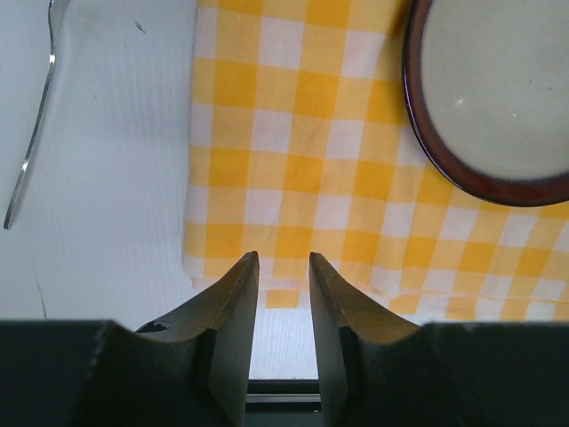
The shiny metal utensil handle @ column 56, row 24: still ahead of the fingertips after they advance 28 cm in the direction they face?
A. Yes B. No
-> B
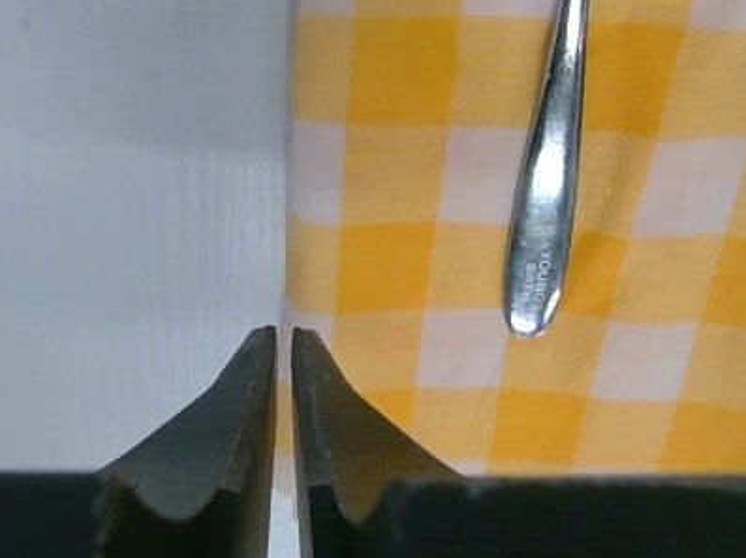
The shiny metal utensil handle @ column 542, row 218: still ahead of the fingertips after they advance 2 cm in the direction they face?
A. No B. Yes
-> B
